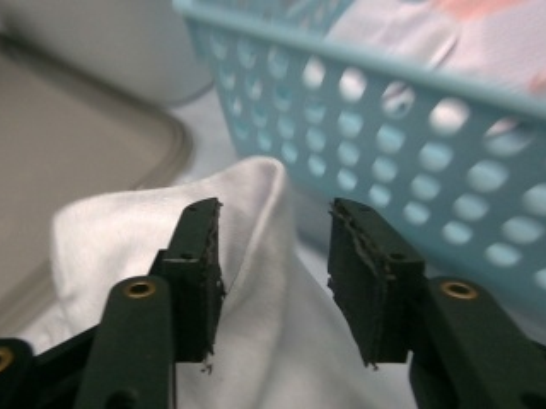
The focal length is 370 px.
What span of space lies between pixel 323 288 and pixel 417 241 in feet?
0.142

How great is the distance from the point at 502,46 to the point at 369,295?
188 millimetres

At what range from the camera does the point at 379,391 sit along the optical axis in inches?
4.35

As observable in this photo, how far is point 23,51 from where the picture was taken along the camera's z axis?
0.307 metres

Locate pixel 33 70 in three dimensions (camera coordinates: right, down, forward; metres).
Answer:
(-0.196, -0.110, 0.285)

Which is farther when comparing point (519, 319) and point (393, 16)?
point (393, 16)

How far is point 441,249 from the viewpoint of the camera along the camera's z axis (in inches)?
5.84

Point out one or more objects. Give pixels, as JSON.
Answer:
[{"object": "white sock", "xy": [164, 230]}]

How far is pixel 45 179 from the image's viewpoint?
205 mm

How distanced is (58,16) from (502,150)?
0.255m

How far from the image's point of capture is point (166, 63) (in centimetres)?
21.1

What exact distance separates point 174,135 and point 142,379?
0.602 feet

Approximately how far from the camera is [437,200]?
0.429ft

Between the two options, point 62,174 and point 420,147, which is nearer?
point 420,147

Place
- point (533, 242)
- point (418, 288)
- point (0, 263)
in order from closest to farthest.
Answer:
point (418, 288) → point (533, 242) → point (0, 263)

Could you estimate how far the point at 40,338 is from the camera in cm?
14.3

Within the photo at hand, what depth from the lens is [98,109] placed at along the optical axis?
0.242 meters

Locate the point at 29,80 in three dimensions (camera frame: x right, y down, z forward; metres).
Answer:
(-0.192, -0.098, 0.276)
